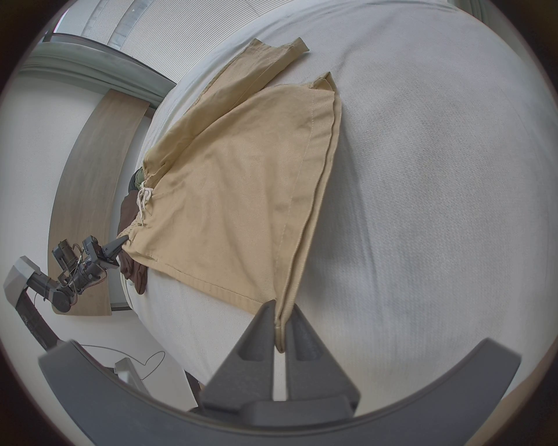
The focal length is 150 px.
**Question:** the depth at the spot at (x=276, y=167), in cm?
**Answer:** Around 13.9 centimeters

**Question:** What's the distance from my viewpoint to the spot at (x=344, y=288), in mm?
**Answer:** Around 103 millimeters

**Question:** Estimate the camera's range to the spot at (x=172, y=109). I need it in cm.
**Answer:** Around 46.7 centimeters

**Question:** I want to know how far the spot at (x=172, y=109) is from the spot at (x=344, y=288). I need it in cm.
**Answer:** Around 82.3 centimeters

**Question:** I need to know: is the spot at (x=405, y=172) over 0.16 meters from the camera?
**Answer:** No

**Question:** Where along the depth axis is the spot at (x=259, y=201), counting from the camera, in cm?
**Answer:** Around 14.6 centimeters

